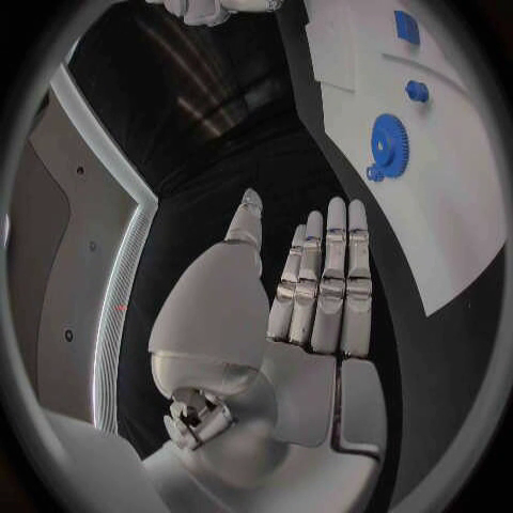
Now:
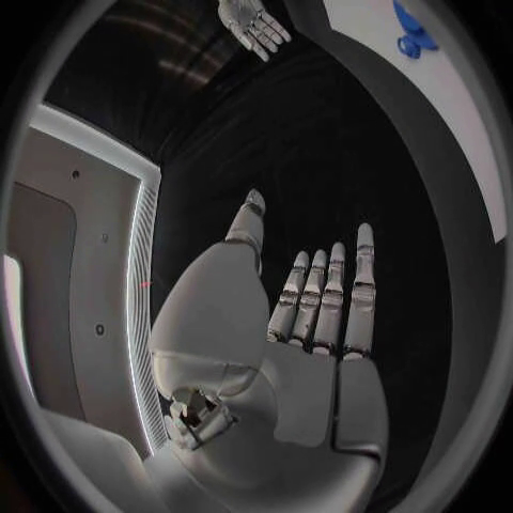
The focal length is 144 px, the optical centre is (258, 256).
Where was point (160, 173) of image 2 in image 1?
[157, 205]
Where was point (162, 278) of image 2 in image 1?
[140, 306]
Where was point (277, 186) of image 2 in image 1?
[264, 251]
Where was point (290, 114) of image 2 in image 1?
[283, 187]
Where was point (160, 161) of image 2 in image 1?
[160, 194]
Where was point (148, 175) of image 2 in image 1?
[145, 203]
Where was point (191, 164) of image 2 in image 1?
[189, 207]
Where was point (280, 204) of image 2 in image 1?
[265, 268]
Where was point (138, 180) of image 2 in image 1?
[135, 203]
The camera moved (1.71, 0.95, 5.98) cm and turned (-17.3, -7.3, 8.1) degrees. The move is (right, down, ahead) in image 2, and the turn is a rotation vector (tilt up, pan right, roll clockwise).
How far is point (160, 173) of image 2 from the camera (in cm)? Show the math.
Same point in image 1: (157, 205)
Lens distortion: too large to triangulate
Estimated depth ≈ 145.2 cm
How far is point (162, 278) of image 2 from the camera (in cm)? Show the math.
Same point in image 1: (140, 306)
Lens distortion: too large to triangulate
Estimated depth ≈ 118.2 cm
